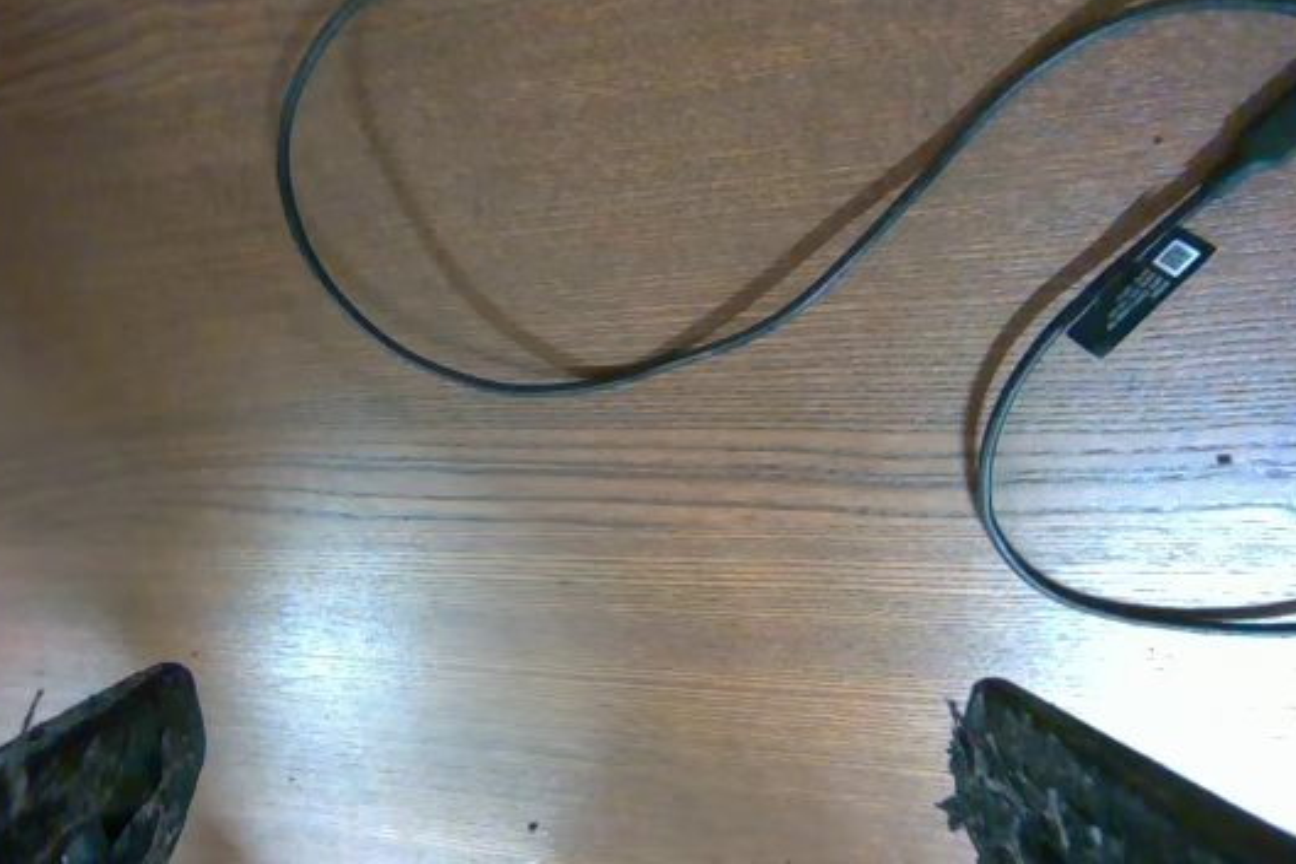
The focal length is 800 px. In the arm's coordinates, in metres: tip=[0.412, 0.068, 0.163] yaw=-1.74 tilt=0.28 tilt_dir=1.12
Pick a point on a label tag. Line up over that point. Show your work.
Label tag: at (1147, 263)
Going straight down, the gripper lands at: (737, 354)
Error right in the picture ≈ 0.104 m
Error up in the picture ≈ 0.035 m
Picture right, in the arm's axes = (cos(yaw), sin(yaw)) = (cos(-1.74), sin(-1.74)) = (-0.168, -0.986)
Picture up, in the arm's axes = (-sin(yaw), cos(yaw)) = (0.986, -0.168)
Move = error right × picture right + error up × picture up = 0.104 × (-0.168, -0.986) + 0.035 × (0.986, -0.168) = (0.017, -0.108) m
Goal = tip + move = (0.412, 0.068) + (0.017, -0.108) = (0.429, -0.040) m
Distance to move = √(0.017² + (-0.108)²) = 0.109 m
Lined up to begin with (within 0.02 m)? 0.109 ≥ 0.02, so no
